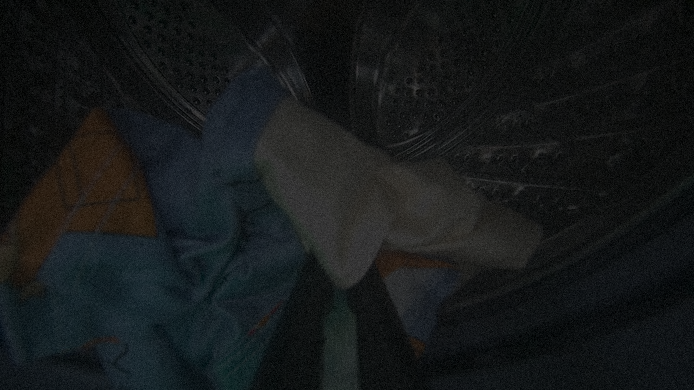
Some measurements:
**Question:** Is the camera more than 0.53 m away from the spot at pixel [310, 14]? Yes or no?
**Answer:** no

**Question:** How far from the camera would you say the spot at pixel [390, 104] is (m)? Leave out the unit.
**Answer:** 0.290

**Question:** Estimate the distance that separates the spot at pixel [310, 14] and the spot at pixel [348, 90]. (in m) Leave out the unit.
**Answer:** 0.079

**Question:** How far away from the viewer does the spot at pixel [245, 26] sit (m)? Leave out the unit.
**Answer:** 0.253

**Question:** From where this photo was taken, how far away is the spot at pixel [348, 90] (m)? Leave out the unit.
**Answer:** 0.285

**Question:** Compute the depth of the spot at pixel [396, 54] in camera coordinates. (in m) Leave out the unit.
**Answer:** 0.266

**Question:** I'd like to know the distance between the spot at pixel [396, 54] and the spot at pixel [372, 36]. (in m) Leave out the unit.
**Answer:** 0.030

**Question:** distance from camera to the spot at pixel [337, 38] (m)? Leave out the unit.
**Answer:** 0.259

